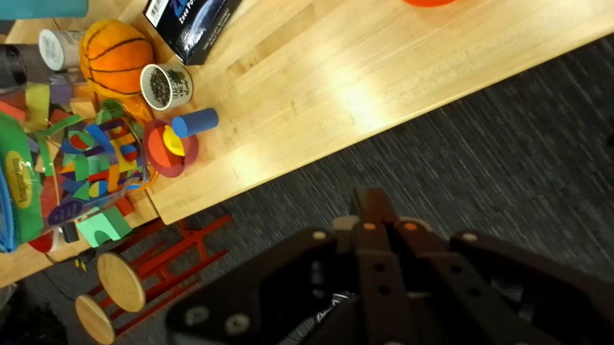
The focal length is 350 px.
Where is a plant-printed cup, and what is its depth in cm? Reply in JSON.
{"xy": [167, 87], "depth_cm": 64.4}
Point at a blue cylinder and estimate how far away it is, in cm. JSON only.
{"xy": [194, 122], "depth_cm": 61.4}
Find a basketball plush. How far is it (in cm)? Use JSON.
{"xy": [116, 58], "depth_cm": 61.3}
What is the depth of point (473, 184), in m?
1.484
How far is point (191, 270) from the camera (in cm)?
201.7
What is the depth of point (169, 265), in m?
2.783
